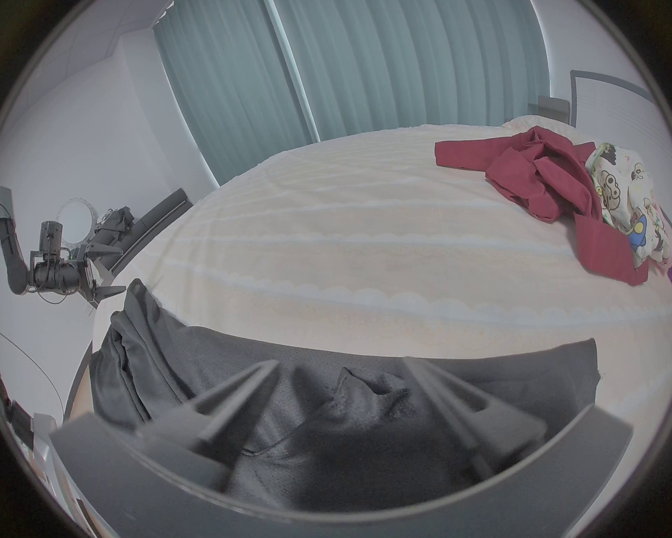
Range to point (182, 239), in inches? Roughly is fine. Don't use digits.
sixteen inches
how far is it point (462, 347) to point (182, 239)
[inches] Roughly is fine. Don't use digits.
twenty-four inches
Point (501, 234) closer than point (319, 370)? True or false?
false
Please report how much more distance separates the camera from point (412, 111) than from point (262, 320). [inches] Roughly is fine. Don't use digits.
thirty-one inches
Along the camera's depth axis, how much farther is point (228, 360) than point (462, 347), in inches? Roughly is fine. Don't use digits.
one inch
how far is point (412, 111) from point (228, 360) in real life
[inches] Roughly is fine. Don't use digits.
sixty-one inches
